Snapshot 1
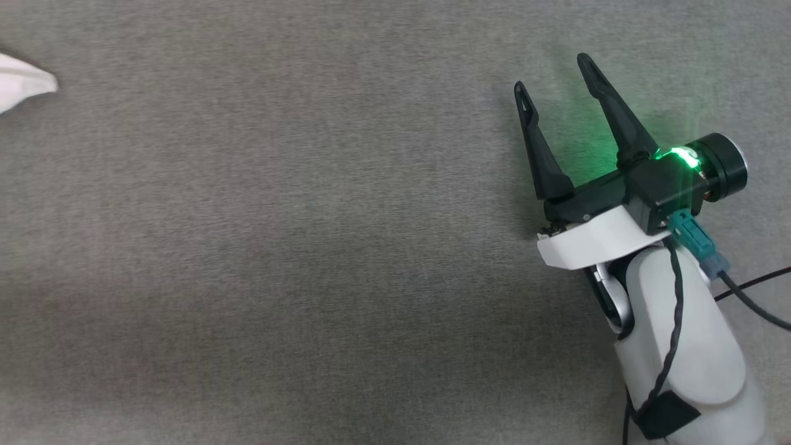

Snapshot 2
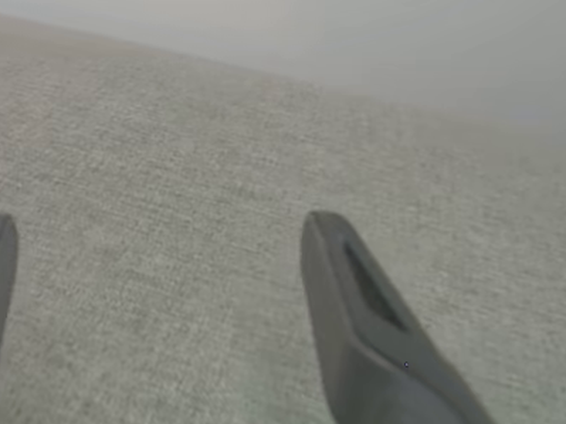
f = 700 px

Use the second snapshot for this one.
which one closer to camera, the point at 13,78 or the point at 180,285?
The point at 180,285.
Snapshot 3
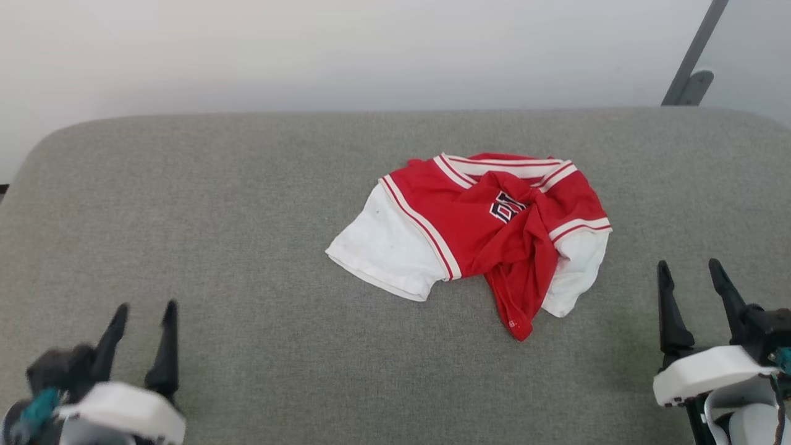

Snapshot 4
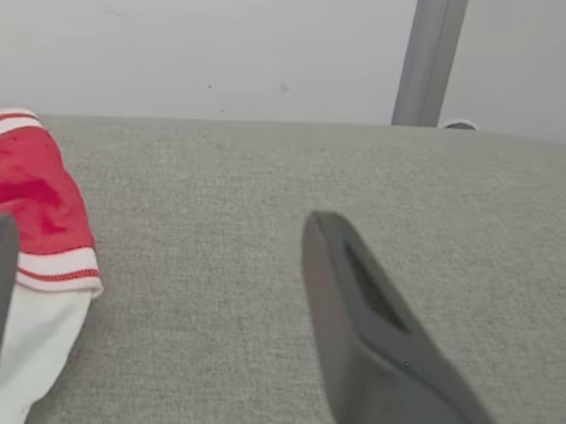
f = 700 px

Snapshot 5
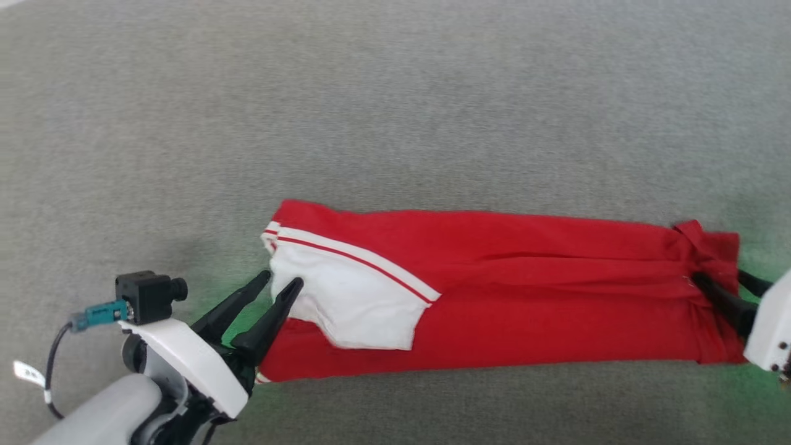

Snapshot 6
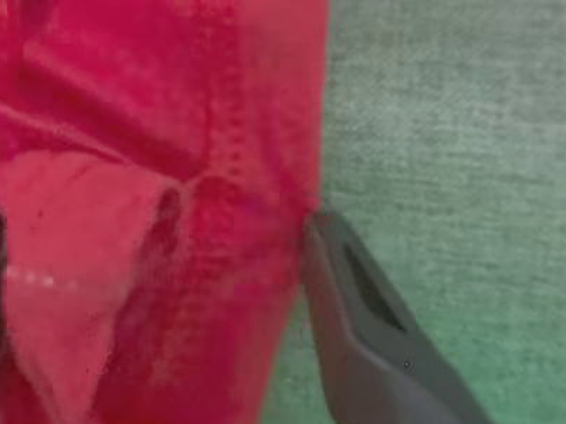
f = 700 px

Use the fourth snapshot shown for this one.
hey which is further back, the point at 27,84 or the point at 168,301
The point at 27,84.
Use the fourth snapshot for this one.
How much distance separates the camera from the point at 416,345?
0.087 m.
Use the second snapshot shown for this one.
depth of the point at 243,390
0.147 m.
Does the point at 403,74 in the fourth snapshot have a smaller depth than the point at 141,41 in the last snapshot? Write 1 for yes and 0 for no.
0
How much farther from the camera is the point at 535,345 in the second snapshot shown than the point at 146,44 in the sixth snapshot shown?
0.081 m.
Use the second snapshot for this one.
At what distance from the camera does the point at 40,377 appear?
0.136 m.
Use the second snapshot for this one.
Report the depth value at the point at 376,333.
0.086 m.
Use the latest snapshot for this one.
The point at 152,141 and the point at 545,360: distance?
0.061 m.
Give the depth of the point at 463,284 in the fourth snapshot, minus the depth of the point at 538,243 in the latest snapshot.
0.229 m.
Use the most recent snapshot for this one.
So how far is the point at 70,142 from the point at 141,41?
0.018 m.
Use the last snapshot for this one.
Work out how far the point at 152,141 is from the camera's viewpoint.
0.101 m.
